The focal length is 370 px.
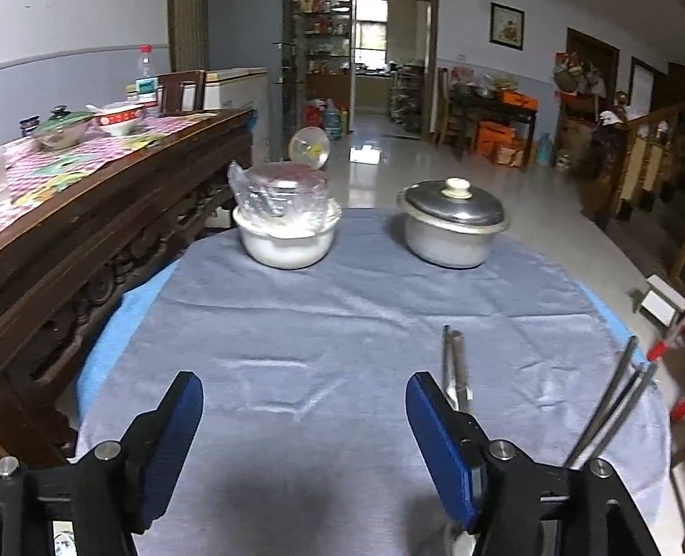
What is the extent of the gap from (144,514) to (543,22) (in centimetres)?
550.7

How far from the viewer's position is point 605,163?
101.26 inches

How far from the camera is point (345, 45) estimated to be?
13.262 ft

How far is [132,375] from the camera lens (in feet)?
1.274

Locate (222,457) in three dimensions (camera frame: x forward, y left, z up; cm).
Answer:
(32.3, 11.7, -18.2)

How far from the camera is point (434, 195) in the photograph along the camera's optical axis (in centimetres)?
65.0

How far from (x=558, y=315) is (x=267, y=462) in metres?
0.522

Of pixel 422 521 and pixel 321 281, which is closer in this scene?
pixel 422 521

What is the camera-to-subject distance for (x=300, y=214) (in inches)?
22.12

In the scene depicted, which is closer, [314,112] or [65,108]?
[65,108]

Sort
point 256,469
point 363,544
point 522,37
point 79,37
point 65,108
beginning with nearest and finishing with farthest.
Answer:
point 363,544 < point 256,469 < point 65,108 < point 79,37 < point 522,37

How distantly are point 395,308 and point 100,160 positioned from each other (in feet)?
1.758

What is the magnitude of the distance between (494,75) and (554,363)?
4.700 meters

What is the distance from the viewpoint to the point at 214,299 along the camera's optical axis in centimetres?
53.5

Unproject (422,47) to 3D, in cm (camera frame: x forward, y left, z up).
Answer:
(406.7, -114.0, 302.6)

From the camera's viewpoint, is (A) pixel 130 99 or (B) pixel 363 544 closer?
(B) pixel 363 544

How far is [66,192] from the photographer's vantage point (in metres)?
0.373

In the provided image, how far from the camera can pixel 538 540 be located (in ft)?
0.162

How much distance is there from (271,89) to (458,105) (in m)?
2.423

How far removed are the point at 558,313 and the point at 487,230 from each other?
0.641 ft

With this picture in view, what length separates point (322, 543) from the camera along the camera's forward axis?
261 mm

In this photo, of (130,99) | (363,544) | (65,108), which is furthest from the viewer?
(130,99)

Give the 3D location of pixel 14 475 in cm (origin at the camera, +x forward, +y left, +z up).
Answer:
(4.9, 7.5, -4.7)
